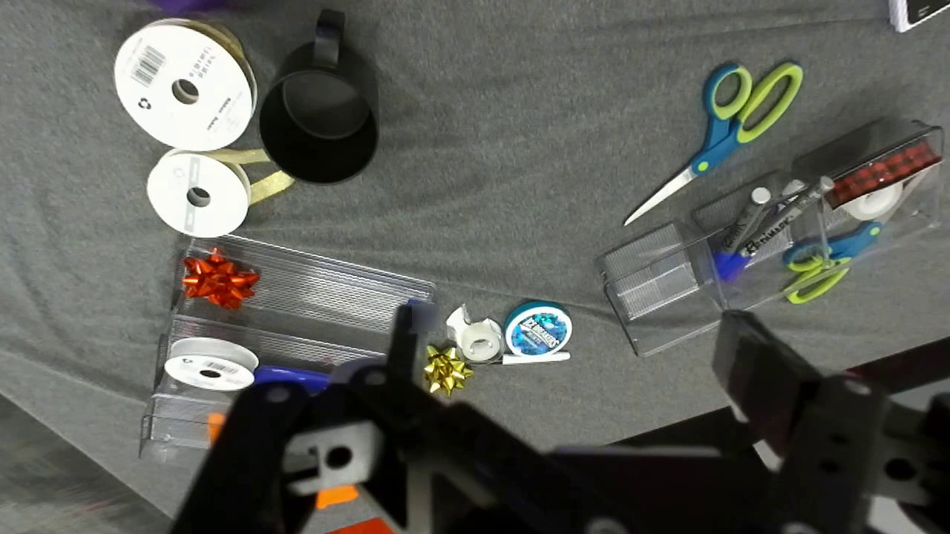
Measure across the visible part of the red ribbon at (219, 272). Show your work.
True size ≈ 5.0 cm
Edge pixels: (211, 303), (225, 256)
Size in the image = sqrt((225 - 211)^2 + (303 - 256)^2) = 49 px
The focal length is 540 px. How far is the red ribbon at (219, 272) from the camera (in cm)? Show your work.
Depth = focal length * true size / size in the image = 540 * 5.0 / 49 = 55.1 cm
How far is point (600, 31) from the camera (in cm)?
46.4
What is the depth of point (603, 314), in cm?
64.5
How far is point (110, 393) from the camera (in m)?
0.630
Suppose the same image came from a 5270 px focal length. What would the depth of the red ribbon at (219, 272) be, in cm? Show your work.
Depth = focal length * true size / size in the image = 5270 * 5.0 / 49 = 537.8 cm
